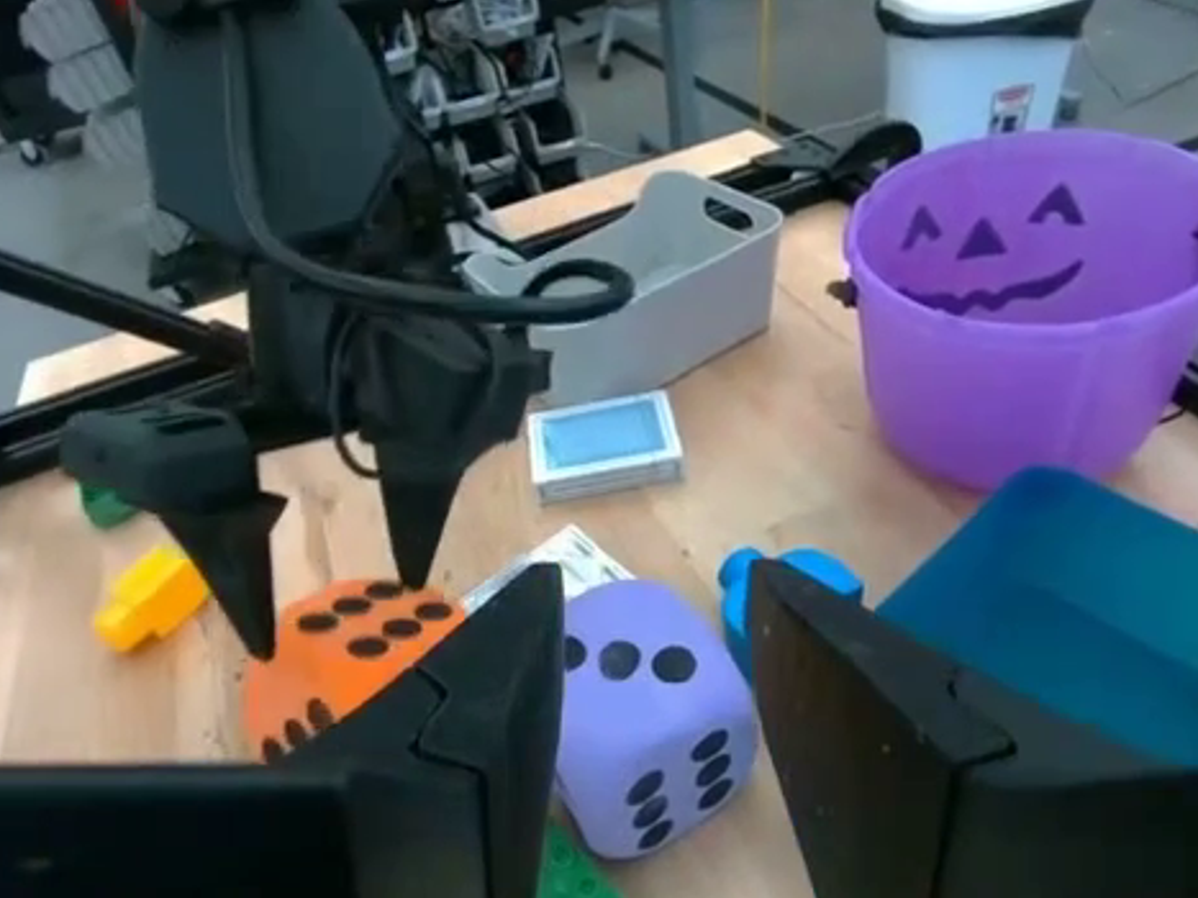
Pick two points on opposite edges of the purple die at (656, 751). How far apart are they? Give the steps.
True size ≈ 10.4 cm
Edges: (656, 583), (656, 847)
Apparent size = 847 - 583 = 264 px
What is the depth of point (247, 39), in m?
0.21
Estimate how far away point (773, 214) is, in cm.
56.3
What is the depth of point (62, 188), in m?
3.60
